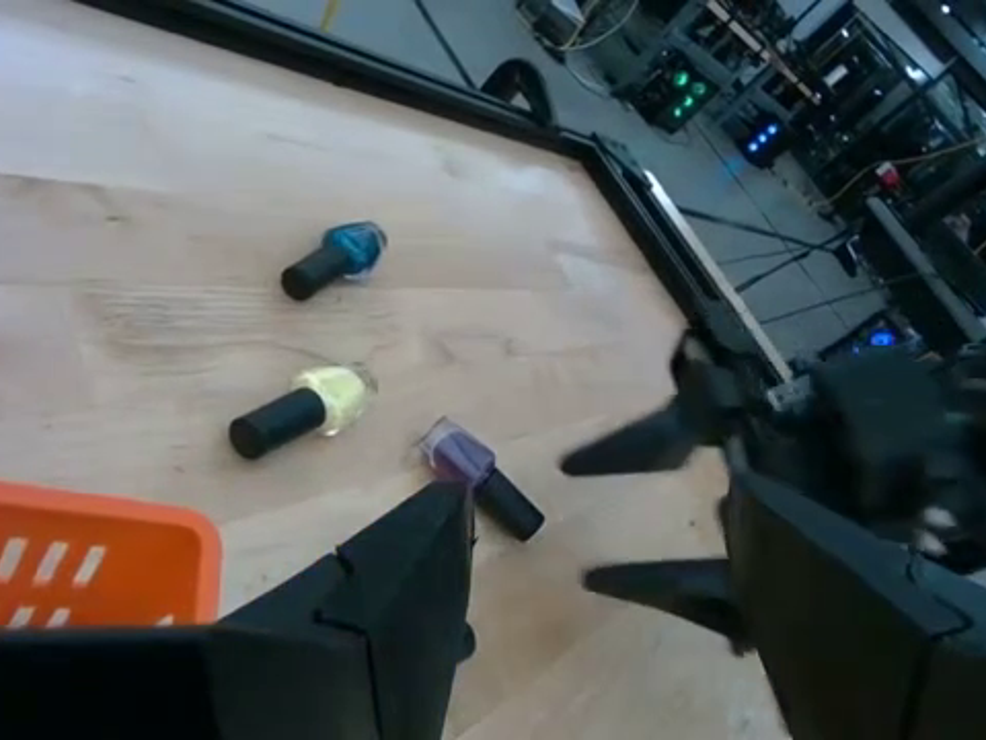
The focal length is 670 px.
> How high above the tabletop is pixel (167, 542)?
0.057 m
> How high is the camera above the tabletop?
0.203 m
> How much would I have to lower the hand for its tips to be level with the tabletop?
0.140 m
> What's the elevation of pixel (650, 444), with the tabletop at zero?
0.065 m
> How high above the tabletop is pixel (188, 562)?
0.054 m
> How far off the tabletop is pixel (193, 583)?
0.055 m
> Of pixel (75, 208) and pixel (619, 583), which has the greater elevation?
pixel (619, 583)
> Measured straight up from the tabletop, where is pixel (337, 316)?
0.000 m
